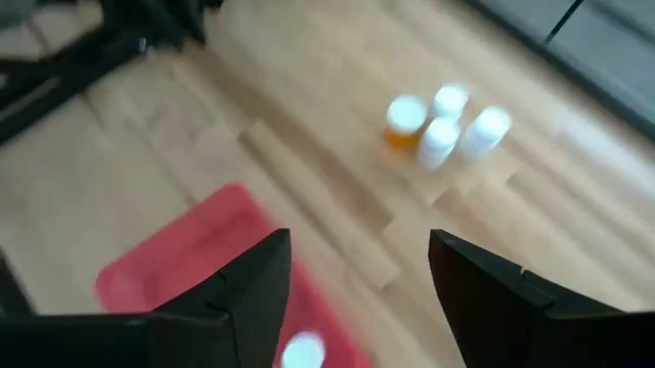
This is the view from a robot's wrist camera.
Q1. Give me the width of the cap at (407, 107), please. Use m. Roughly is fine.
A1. Maybe 0.05 m.

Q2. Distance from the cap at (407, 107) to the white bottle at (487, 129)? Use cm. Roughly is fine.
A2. Estimated: 9 cm.

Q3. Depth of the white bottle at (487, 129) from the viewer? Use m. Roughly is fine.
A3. I'd say 0.38 m.

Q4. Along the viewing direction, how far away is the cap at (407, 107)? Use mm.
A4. Depth: 395 mm.

